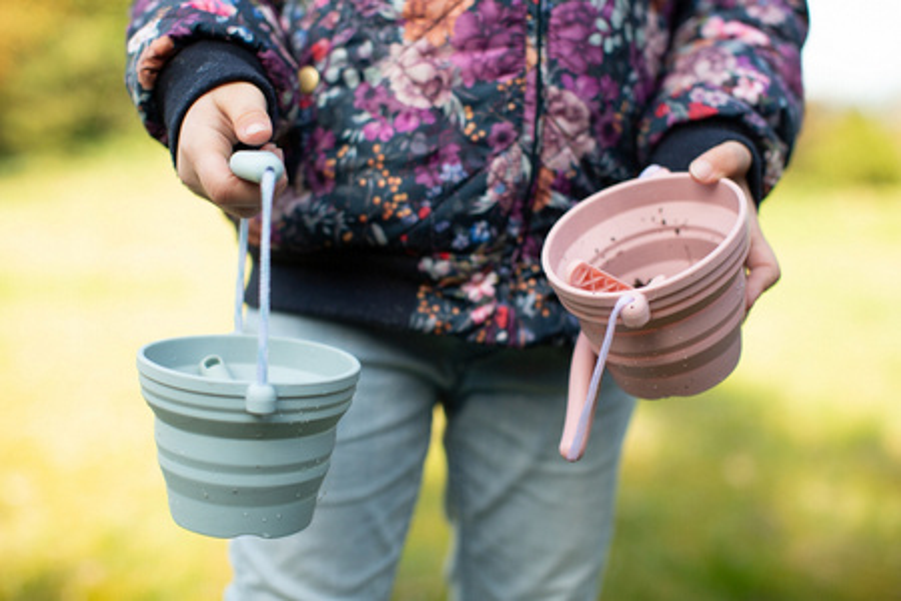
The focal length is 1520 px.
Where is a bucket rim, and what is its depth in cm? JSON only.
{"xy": [243, 383], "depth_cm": 84.3}
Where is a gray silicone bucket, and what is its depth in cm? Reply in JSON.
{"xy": [247, 411], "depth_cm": 84.8}
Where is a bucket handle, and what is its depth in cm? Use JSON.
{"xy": [267, 181], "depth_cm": 86.6}
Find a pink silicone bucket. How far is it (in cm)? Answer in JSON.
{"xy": [671, 301], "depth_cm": 90.2}
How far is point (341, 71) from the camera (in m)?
1.03
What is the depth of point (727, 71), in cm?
108.1
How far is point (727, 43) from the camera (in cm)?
110.3
